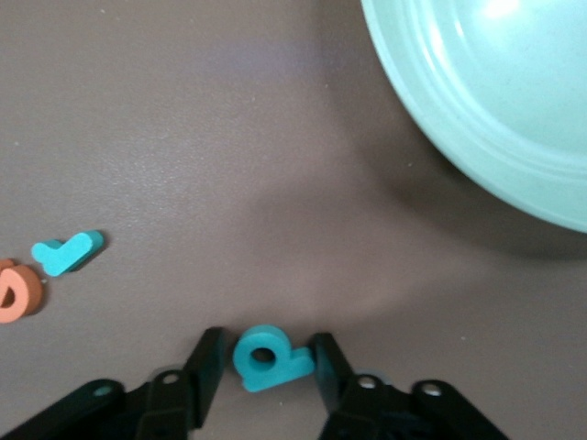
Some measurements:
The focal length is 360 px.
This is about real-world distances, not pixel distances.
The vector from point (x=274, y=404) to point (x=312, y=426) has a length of 2 cm.
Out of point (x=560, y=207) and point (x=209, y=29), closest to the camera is point (x=560, y=207).
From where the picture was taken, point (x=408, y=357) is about 15 cm away.
